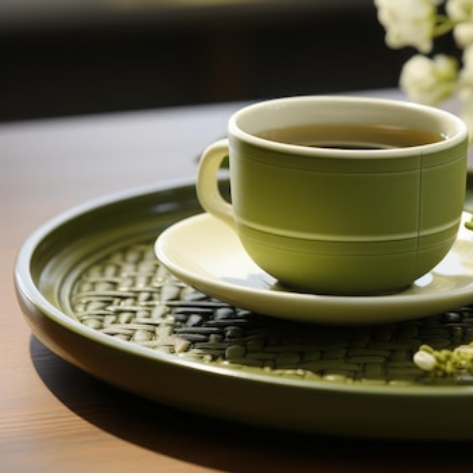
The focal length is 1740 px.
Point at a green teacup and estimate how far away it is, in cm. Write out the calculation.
Location: (340, 190)
Edges: (197, 182), (464, 196)
Size in pixels = sqrt((464 - 197)^2 + (196 - 182)^2) = 267 px
Real size: about 9.5 cm
Distance = focal length * real size / size in pixels = 1740 * 9.5 / 267 = 61.9 cm
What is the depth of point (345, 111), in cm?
67.5
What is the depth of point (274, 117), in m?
0.661
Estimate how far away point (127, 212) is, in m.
0.751
